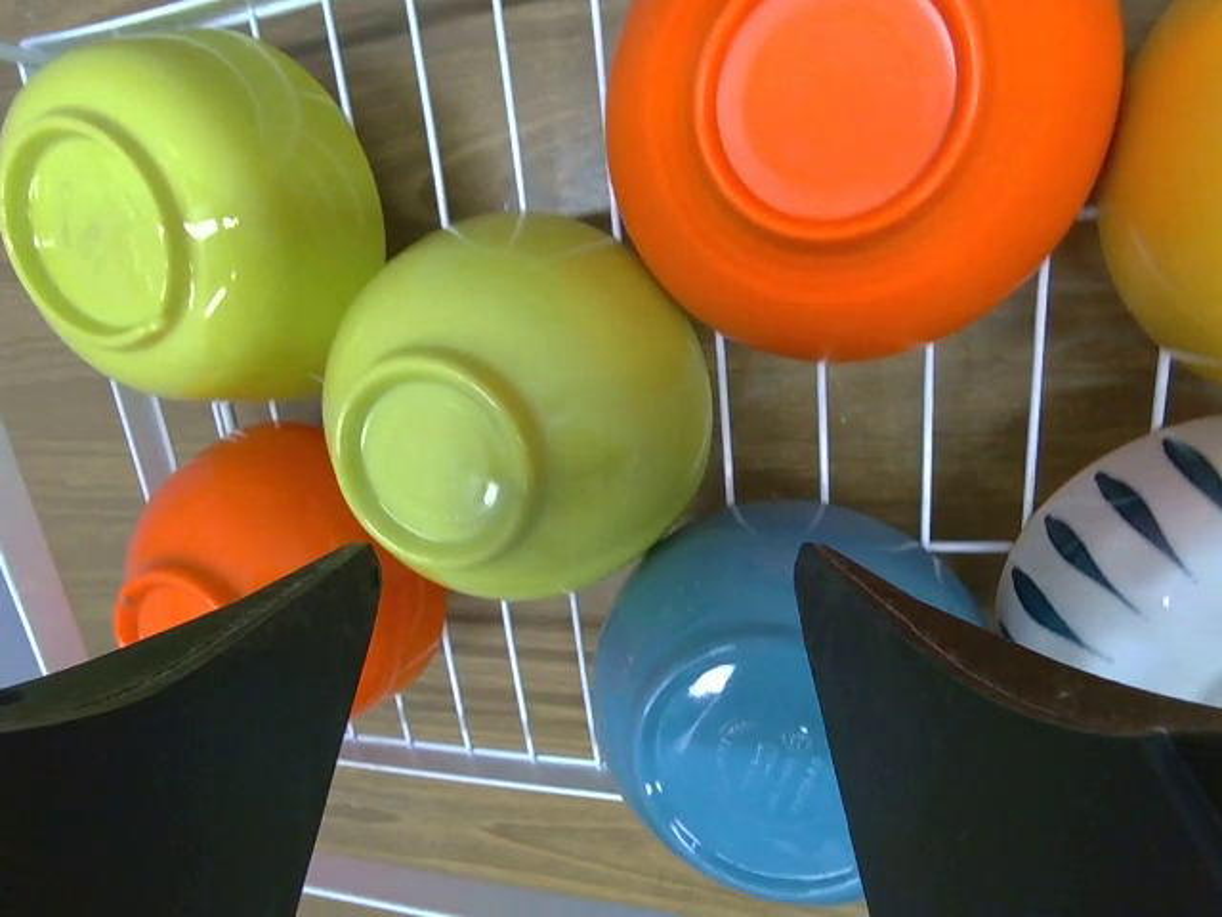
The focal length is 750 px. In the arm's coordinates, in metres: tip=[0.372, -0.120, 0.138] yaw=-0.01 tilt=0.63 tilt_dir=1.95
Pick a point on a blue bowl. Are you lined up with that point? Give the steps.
Blue bowl: pixel (707, 705)
Where the gripper would land if it went straight down: (630, 502)
Error right in the image ≈ 0.021 m
Error up in the image ≈ -0.048 m
Image right, in the arm's axes = (cos(yaw), sin(yaw)) = (cos(-0.01), sin(-0.01)) = (1.000, -0.010)
Image up, in the arm's axes = (-sin(yaw), cos(yaw)) = (0.010, 1.000)
Move = error right × image right + error up × image up = 0.021 × (1.000, -0.010) + (-0.048) × (0.010, 1.000) = (0.021, -0.048) m
Goal = tip + move = (0.372, -0.120) + (0.021, -0.048) = (0.393, -0.168) m
Distance to move = √(0.021² + (-0.048)²) = 0.052 m
Lined up (within 0.02 m)? 0.052 ≥ 0.02, so no
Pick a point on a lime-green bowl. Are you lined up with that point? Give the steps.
Lime-green bowl: pixel (520, 400)
Where the gripper would land if it went straight down: (630, 502)
Error right in the image ≈ -0.021 m
Error up in the image ≈ 0.027 m
Image right, in the arm's axes = (cos(yaw), sin(yaw)) = (cos(-0.01), sin(-0.01)) = (1.000, -0.010)
Image up, in the arm's axes = (-sin(yaw), cos(yaw)) = (0.010, 1.000)
Move = error right × image right + error up × image up = -0.021 × (1.000, -0.010) + 0.027 × (0.010, 1.000) = (-0.021, 0.027) m
Goal = tip + move = (0.372, -0.120) + (-0.021, 0.027) = (0.351, -0.093) m
Distance to move = √((-0.021)² + 0.027²) = 0.034 m
Lined up (within 0.02 m)? 0.034 ≥ 0.02, so no
